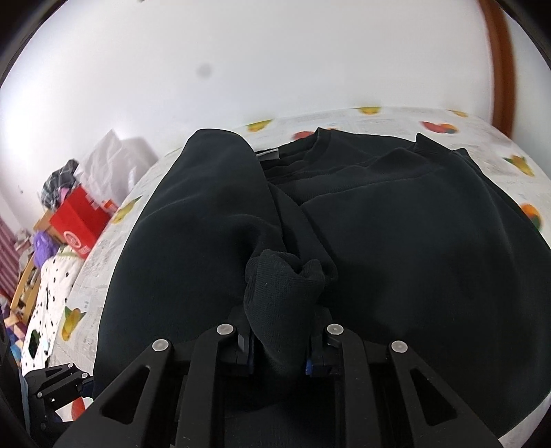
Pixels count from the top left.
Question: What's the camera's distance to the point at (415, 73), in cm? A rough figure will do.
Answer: 29 centimeters

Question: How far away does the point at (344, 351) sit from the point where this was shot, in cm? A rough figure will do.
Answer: 7 centimeters

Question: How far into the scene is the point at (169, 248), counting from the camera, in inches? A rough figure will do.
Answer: 5 inches

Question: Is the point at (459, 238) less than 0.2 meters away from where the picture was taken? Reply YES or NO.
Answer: YES

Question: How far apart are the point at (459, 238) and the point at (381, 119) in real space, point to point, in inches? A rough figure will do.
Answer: 12 inches

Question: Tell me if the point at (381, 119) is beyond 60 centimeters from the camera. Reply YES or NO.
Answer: NO

